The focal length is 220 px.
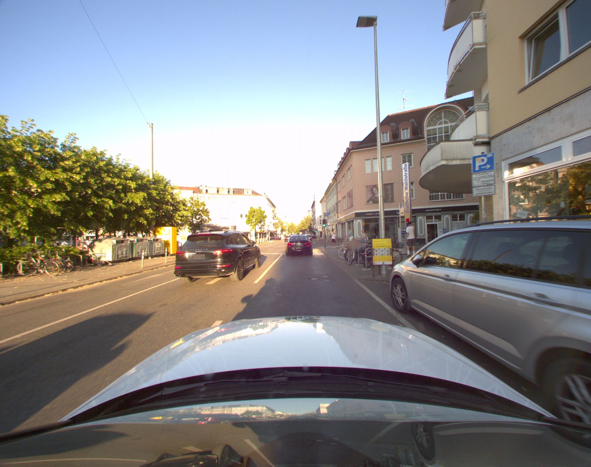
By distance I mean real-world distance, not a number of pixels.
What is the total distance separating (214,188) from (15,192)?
7265cm

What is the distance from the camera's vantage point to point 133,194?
15.1m

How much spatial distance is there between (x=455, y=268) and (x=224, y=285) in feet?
19.2

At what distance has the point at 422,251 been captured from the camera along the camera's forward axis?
366 centimetres

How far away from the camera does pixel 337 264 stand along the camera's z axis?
34.8 ft

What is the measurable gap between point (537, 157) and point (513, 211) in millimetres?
1984

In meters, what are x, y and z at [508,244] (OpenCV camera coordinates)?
(2.13, 0.13, 2.25)

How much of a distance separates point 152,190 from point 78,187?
17.5 feet

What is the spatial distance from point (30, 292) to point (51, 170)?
25.8 feet

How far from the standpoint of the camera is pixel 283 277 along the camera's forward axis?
25.6ft

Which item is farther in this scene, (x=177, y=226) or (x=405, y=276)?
(x=177, y=226)

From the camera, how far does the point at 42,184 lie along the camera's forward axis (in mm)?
10257

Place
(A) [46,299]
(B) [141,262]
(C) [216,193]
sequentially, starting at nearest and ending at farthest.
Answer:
(A) [46,299], (B) [141,262], (C) [216,193]

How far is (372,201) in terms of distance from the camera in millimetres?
25403

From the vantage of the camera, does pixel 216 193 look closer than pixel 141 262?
No

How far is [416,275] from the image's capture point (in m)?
3.61

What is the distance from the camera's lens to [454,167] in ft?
26.3

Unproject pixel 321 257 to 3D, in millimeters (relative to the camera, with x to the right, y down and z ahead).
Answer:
(1338, 1541, 13751)

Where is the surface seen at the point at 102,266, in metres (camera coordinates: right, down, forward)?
(-11.39, 1.94, 12.80)

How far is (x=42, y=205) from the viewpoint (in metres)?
10.4

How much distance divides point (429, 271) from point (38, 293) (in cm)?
1069

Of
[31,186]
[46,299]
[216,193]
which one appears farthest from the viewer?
[216,193]

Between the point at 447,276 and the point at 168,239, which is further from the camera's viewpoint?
the point at 168,239
